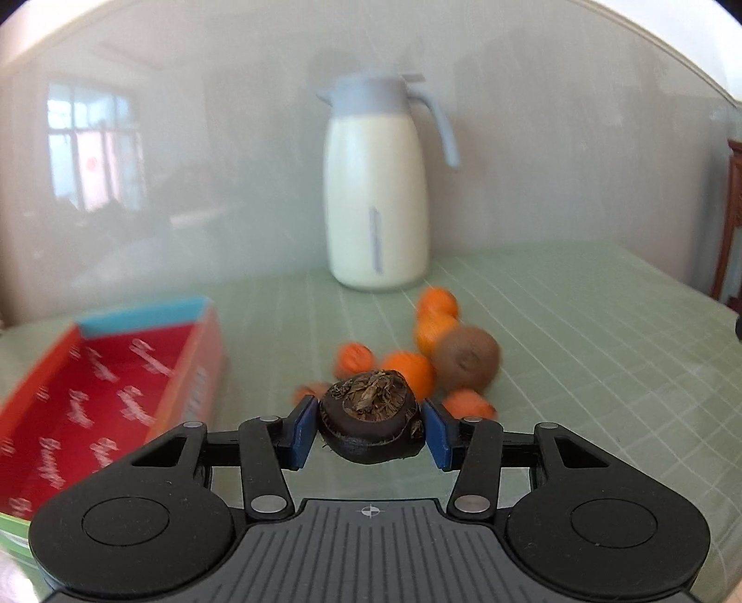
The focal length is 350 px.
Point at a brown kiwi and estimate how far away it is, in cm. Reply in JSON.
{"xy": [467, 355], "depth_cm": 21.0}
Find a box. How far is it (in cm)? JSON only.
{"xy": [127, 375], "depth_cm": 27.7}
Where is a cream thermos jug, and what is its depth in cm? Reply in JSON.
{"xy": [374, 168], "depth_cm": 36.1}
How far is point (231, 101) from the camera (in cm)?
39.8
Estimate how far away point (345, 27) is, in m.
0.372
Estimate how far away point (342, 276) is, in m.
0.431
